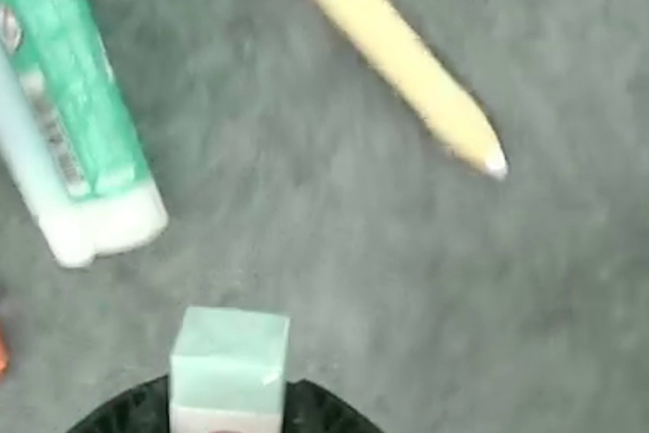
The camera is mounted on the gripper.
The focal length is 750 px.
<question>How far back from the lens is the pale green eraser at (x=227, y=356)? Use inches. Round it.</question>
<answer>5</answer>
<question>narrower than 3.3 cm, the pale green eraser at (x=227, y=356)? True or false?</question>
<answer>true</answer>
